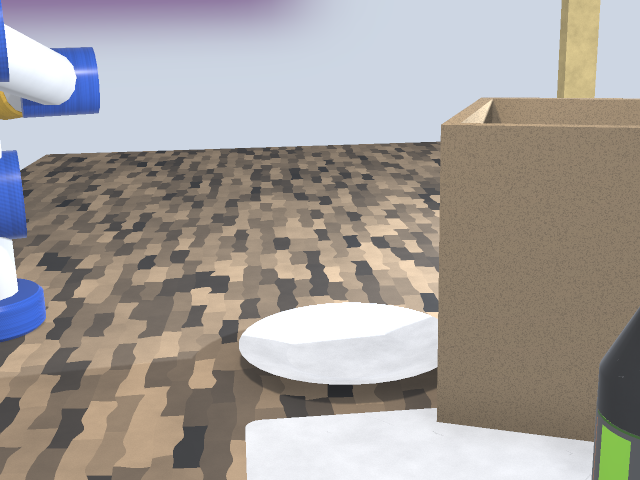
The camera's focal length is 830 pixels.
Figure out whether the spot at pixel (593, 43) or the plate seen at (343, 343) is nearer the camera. The plate seen at (343, 343) is nearer the lens.
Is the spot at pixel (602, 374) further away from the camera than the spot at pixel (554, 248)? no
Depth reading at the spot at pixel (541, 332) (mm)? Looks like 575 mm.
